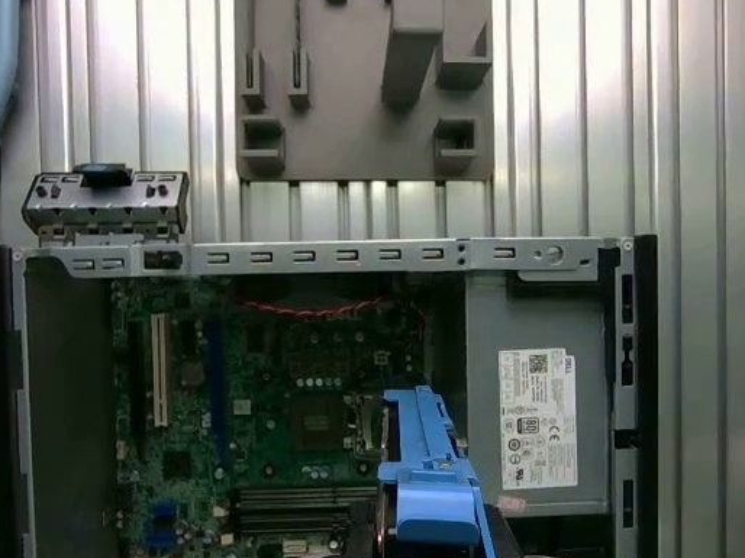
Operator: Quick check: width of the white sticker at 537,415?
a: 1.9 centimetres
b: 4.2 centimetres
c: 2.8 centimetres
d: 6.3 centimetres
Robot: b
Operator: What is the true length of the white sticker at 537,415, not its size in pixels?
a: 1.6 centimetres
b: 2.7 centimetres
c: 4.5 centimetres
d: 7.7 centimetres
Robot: d
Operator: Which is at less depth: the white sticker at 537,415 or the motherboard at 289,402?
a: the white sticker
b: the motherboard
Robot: a
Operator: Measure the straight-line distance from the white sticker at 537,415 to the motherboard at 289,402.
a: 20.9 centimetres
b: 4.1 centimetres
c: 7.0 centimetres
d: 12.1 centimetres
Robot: a
